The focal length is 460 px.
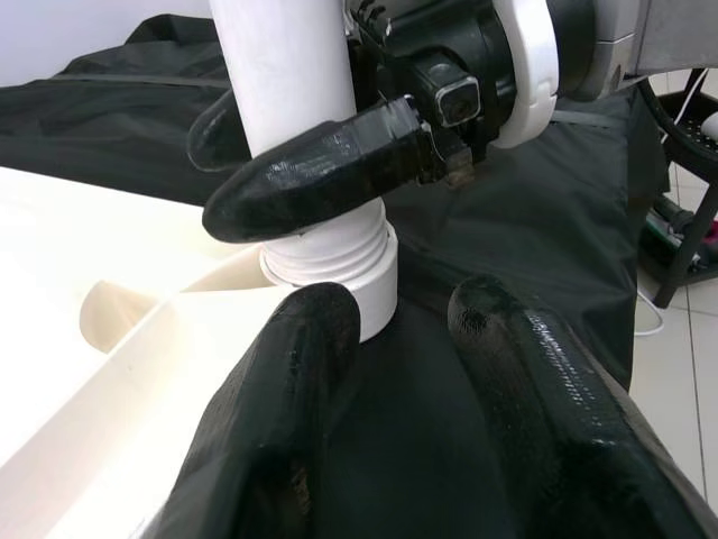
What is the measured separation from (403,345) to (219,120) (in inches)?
4.56

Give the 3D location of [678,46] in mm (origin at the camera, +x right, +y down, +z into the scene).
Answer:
(88, -64, 131)

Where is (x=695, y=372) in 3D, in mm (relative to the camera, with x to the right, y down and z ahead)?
(656, 208, 922)

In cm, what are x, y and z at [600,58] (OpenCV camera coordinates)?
(6.7, -6.1, 13.2)

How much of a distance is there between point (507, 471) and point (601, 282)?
175 millimetres

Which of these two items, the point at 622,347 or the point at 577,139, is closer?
the point at 622,347

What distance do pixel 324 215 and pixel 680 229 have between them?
1148mm

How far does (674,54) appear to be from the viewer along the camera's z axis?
0.133 metres

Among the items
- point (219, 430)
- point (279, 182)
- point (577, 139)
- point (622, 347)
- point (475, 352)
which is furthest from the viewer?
point (577, 139)

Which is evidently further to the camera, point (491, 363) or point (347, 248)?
point (347, 248)

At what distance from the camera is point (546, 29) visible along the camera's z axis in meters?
0.119

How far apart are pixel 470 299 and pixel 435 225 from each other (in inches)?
6.52

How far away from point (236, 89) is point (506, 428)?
0.121 metres

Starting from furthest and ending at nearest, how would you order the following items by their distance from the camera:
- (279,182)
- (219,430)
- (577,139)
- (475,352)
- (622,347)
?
(577,139) > (622,347) > (279,182) > (475,352) > (219,430)

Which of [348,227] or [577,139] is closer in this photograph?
[348,227]

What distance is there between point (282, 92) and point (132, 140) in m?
0.261

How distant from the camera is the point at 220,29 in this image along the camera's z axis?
0.130m

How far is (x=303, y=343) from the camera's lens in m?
0.072

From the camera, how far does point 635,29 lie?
0.419 ft

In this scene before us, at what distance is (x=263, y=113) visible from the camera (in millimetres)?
135

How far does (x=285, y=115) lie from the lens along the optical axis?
0.436ft

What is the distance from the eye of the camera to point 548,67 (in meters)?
0.123

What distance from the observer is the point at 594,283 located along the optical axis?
21.9cm
